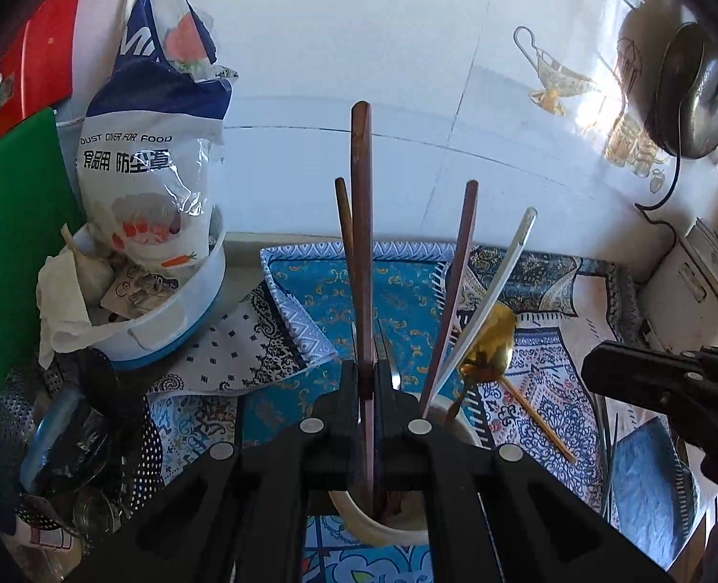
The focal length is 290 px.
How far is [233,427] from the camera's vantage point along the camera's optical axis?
21.4cm

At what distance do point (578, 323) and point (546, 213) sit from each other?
18.7cm

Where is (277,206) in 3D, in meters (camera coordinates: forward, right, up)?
(0.300, -0.089, 0.092)

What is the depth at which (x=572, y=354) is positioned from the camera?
32.2 cm

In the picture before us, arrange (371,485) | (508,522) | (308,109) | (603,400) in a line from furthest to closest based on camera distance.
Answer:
(603,400)
(308,109)
(371,485)
(508,522)

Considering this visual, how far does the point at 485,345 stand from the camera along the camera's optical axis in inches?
5.90

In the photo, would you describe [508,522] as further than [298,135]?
No

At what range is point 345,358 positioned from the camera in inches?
11.02

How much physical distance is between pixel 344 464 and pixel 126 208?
0.688 feet

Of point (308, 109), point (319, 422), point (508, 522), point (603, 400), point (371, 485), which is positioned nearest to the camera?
point (508, 522)

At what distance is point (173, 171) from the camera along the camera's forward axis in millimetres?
154

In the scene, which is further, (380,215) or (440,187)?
(380,215)

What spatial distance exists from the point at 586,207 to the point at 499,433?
325 millimetres

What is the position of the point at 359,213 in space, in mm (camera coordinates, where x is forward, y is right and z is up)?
(99, 0, 27)

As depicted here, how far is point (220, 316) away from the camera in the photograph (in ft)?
0.91

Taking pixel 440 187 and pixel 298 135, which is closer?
pixel 298 135

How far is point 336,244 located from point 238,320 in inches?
5.23

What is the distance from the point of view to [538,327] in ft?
1.12

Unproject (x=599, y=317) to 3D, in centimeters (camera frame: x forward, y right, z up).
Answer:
(38.7, 42.4, -4.4)

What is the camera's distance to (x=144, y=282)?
0.21 m

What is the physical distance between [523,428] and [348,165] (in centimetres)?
32.6

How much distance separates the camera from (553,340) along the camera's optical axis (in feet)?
1.10

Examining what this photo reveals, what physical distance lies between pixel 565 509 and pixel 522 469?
0.02 m
